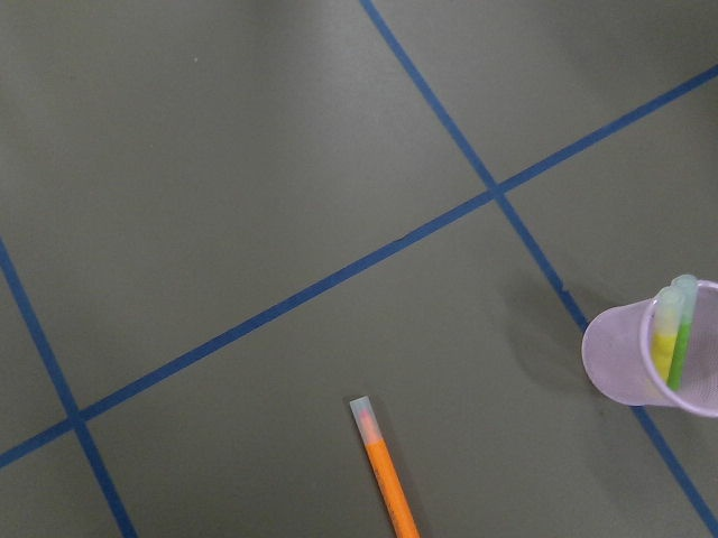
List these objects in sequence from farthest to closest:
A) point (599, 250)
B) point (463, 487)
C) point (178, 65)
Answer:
point (178, 65)
point (599, 250)
point (463, 487)

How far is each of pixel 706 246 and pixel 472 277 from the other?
211 mm

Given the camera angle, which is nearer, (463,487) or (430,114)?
(463,487)

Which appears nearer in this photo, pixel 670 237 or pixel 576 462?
pixel 576 462

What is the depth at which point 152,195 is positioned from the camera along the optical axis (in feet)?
1.497

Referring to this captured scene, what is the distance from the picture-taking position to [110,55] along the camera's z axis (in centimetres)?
48.4

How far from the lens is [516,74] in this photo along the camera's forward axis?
1.604 feet

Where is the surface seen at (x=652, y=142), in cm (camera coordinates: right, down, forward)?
(26.9, -11.8, 47.7)

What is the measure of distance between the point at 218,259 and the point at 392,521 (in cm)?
25.5

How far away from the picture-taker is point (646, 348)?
0.339m

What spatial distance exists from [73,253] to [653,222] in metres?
0.506

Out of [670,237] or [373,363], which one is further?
[670,237]

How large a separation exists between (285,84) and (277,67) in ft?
0.062

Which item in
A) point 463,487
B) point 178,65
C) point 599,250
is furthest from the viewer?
point 178,65

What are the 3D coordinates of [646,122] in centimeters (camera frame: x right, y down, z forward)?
(26.7, -13.8, 48.1)

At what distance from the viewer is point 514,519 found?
1.335 ft

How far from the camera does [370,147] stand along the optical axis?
1.542 feet

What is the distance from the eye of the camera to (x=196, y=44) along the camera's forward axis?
1.601 ft

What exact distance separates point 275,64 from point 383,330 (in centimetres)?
26.6

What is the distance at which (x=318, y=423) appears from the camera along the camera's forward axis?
419mm

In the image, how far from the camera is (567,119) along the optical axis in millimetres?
480

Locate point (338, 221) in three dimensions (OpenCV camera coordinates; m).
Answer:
(-0.018, -0.044, 0.455)

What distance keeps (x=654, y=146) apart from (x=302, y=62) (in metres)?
0.334
